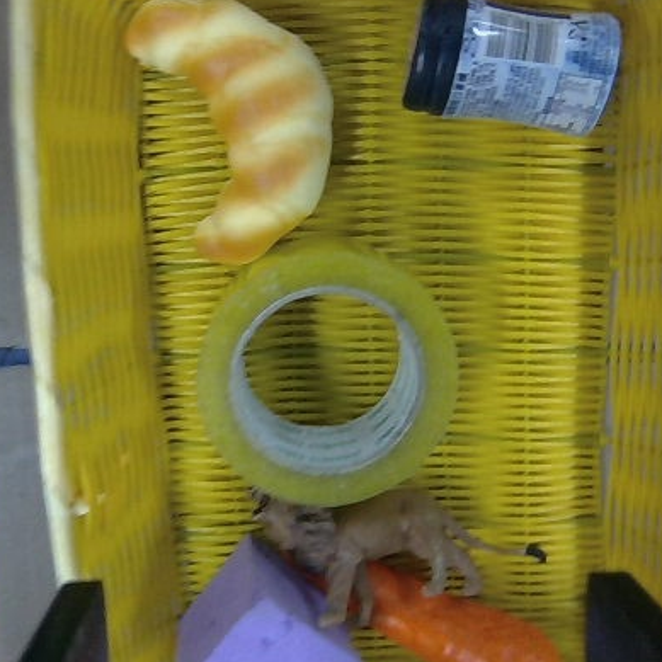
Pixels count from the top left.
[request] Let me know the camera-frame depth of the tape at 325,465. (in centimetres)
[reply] Roughly 34.1 cm.
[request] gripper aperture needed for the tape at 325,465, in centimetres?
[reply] Roughly 10.6 cm.
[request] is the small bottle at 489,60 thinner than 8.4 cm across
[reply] Yes.
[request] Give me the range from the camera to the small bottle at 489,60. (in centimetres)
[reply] Roughly 30.0 cm.
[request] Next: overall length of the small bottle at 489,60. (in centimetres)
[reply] Roughly 7.6 cm.
